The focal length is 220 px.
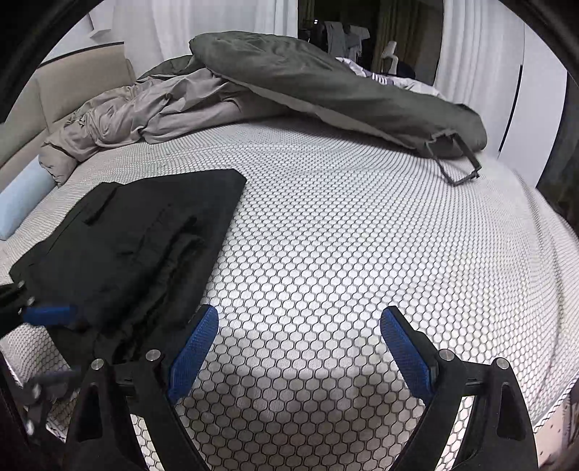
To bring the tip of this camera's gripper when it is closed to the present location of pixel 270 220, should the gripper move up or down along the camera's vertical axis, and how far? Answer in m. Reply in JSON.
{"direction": "up", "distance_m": 0.068}

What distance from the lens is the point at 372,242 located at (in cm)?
24.0

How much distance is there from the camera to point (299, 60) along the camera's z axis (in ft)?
1.298

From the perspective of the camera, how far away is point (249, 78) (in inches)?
16.82

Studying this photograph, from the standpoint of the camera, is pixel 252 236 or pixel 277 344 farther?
pixel 252 236

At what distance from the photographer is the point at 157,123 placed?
0.496m

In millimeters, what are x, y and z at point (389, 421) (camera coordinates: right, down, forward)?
(72, 132, 119)

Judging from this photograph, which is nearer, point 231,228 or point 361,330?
point 361,330

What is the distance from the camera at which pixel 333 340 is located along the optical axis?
170 millimetres

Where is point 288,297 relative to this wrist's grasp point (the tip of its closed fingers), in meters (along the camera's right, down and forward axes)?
(-0.006, 0.007, 0.065)

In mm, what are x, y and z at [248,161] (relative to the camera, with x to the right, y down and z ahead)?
(-83, -155, 380)

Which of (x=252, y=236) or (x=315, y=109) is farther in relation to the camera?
(x=315, y=109)

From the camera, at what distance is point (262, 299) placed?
194 millimetres

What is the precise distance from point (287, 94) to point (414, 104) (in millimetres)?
286

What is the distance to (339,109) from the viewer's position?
40.4cm

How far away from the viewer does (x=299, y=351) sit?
0.539ft

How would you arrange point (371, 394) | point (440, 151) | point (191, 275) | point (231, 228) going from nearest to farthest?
point (371, 394) → point (191, 275) → point (231, 228) → point (440, 151)

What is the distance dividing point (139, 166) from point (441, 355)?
0.604m

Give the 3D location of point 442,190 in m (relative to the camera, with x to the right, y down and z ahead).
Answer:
(0.264, -0.101, 0.327)

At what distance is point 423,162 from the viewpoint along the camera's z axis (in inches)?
16.14

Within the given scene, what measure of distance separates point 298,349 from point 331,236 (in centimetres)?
12.9

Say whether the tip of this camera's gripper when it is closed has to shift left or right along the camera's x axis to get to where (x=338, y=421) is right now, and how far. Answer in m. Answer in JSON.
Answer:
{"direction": "right", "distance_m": 0.031}

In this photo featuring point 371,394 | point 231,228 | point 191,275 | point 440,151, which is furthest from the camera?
point 440,151

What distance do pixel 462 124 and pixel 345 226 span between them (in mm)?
477

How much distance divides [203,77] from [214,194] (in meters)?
0.507

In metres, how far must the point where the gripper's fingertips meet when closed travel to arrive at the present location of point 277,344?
0.058

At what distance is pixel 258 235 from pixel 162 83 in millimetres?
715
